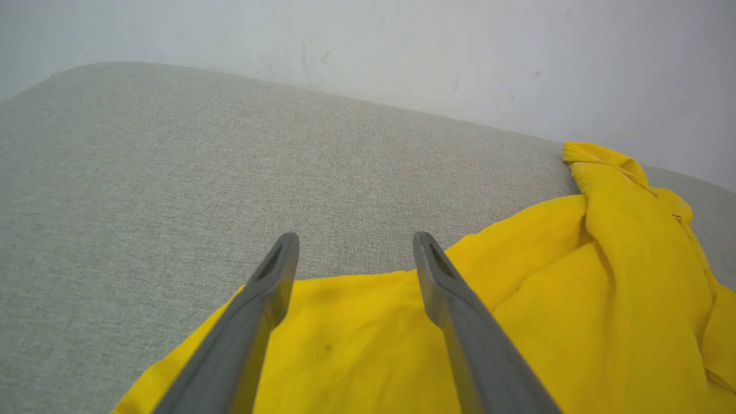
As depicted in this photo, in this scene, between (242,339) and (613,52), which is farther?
(613,52)

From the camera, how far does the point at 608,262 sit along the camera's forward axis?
19.6 centimetres

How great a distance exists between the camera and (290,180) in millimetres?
223

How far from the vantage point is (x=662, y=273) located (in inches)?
7.52

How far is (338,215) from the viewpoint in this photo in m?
0.20

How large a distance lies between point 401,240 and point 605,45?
1.657 feet

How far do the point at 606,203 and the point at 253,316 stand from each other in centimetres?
27.9

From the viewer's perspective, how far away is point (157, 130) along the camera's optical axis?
24.5 cm

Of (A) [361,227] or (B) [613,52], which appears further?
(B) [613,52]

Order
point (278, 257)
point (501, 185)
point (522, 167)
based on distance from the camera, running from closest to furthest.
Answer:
point (278, 257) → point (501, 185) → point (522, 167)

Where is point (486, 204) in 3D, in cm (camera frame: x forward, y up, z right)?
(24.1, -0.5, 10.2)

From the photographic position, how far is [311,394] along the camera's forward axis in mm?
124

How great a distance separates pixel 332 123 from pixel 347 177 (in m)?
0.09

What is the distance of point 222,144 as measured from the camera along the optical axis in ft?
0.80

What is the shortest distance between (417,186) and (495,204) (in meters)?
0.07

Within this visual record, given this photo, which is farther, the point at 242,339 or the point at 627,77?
the point at 627,77

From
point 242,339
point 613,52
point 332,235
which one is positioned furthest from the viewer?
point 613,52

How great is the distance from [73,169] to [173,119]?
86mm

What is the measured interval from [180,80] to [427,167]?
0.974 ft

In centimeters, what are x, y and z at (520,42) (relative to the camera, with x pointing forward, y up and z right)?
(44.0, 24.8, 24.4)

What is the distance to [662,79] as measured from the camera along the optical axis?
46.1 cm

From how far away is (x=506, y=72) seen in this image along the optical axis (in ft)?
1.56

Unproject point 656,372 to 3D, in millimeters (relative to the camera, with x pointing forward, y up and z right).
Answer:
(148, -97, 163)
